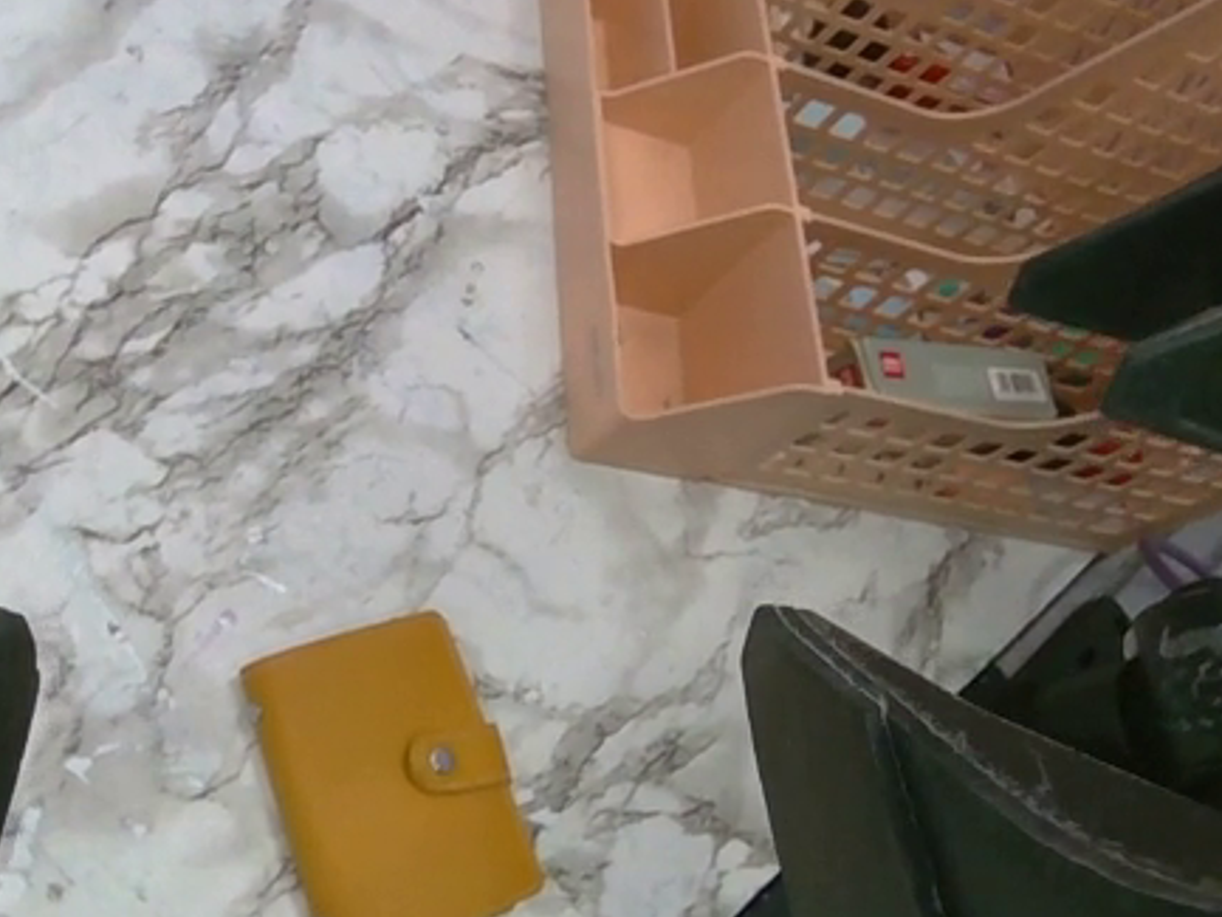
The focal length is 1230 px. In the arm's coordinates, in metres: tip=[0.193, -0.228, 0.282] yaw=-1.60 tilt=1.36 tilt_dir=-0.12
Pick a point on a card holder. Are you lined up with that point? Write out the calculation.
Card holder: at (379, 746)
Spot straight below the gripper: (77, 913)
Gap right in the picture ≈ 0.088 m
Gap up in the picture ≈ 0.057 m
Picture right, in the arm's axes = (cos(yaw), sin(yaw)) = (cos(-1.60), sin(-1.60)) = (-0.029, -1.000)
Picture up, in the arm's axes = (-sin(yaw), cos(yaw)) = (1.000, -0.029)
Move = gap right × picture right + gap up × picture up = 0.088 × (-0.029, -1.000) + 0.057 × (1.000, -0.029) = (0.054, -0.090) m
Target = tip + move = (0.193, -0.228) + (0.054, -0.090) = (0.247, -0.318) m
Length of the move = √(0.054² + (-0.090)²) = 0.105 m
Lined up (within 0.02 m)? 0.105 ≥ 0.02, so no
